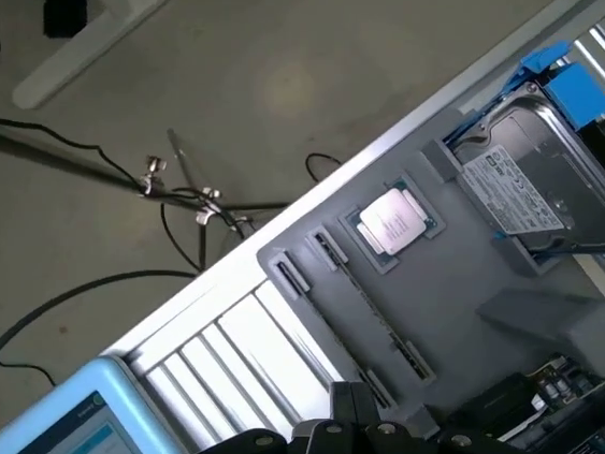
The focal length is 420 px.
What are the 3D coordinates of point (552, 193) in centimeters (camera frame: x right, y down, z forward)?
(13.8, -1.8, 22.7)

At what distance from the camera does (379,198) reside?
1.069 feet

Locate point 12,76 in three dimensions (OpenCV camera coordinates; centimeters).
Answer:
(-87.5, -45.4, 129.9)

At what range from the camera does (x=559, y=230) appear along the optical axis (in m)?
0.244

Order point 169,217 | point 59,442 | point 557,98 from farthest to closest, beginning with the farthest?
point 169,217 → point 59,442 → point 557,98

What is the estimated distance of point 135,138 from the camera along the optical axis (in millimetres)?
1256

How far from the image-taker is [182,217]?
1.221 meters

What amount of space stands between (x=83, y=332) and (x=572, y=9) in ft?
4.290

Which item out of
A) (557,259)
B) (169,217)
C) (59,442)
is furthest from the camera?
(169,217)

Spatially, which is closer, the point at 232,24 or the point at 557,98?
the point at 557,98

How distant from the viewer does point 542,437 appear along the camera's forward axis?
326 millimetres

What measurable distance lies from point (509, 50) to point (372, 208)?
18.2 cm

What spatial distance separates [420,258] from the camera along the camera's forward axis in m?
0.334

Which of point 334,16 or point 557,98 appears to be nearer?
point 557,98

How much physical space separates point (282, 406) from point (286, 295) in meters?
0.091

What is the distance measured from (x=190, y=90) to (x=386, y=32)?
602mm

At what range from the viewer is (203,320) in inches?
13.73

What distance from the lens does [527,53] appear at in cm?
35.1

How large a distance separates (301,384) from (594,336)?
8.60 inches

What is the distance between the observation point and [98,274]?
1.230 m

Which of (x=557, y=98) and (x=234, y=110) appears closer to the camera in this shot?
(x=557, y=98)

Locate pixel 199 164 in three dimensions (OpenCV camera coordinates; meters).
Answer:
(-0.298, -0.180, 1.237)

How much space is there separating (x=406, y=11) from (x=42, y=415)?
1.317 m
